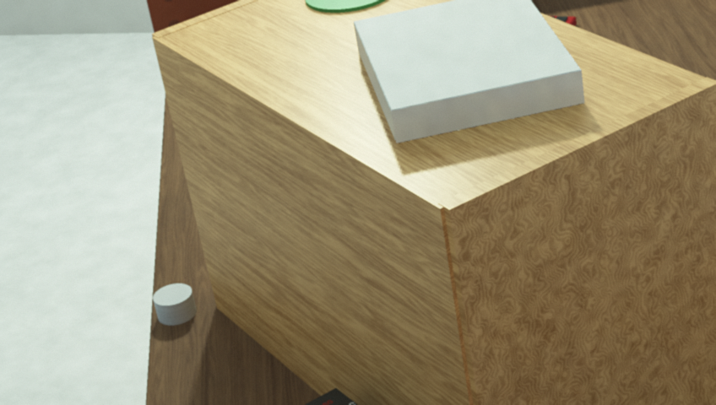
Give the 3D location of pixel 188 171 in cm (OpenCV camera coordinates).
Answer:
(-17.8, -3.2, 164.3)

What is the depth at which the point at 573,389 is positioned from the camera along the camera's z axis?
132.9cm

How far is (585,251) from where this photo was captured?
4.196 ft

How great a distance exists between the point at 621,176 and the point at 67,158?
265.7cm

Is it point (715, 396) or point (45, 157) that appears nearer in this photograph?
point (715, 396)

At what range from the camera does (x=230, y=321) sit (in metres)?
1.712

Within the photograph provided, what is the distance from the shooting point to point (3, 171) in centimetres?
375.5

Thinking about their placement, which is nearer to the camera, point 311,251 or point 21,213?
point 311,251

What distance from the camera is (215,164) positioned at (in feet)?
5.134

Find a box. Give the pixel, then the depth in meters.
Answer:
[465, 66], 1.327 meters

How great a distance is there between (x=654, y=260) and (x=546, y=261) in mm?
123

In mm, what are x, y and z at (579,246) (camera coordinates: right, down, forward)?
(181, 36, 1273)

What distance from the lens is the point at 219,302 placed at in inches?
67.95

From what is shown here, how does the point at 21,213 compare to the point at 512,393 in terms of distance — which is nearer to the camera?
the point at 512,393

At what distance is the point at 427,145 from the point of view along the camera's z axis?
1280 mm

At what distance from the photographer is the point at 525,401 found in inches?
51.26

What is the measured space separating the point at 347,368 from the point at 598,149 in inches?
14.38

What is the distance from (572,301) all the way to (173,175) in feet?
2.834
